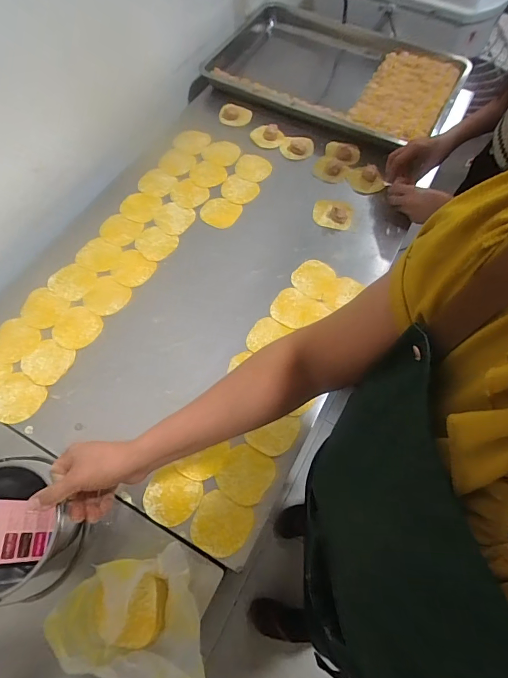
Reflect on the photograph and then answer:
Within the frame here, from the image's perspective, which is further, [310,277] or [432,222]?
[310,277]

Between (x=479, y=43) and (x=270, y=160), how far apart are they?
2.422 feet

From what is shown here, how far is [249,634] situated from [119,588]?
3.405 ft

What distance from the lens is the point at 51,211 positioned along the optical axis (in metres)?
0.76

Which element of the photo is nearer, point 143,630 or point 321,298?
point 143,630

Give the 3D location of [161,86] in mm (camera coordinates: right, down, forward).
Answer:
(-211, -576, 884)

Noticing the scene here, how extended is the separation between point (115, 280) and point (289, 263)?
33.0 cm

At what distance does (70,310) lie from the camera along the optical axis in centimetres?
69.3

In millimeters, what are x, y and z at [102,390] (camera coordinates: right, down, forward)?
(-242, 82, 619)

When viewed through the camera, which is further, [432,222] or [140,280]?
[140,280]

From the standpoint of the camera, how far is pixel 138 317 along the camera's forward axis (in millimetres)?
692

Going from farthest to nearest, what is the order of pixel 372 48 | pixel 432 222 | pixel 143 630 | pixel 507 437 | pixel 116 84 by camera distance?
pixel 372 48 > pixel 116 84 > pixel 143 630 > pixel 432 222 > pixel 507 437

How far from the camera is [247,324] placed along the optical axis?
2.291ft

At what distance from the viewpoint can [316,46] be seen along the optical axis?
1.08 m

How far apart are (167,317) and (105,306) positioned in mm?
115

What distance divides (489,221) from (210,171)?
0.73 m

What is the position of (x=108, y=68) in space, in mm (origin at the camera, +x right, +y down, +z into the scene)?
(-313, -578, 829)

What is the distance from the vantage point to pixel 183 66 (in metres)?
0.91

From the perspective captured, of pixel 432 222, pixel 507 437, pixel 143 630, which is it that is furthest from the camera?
pixel 143 630

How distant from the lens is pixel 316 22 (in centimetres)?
103.0

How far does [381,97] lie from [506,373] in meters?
0.91

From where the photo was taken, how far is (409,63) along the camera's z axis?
0.92 m

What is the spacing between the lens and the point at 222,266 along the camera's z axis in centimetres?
74.2
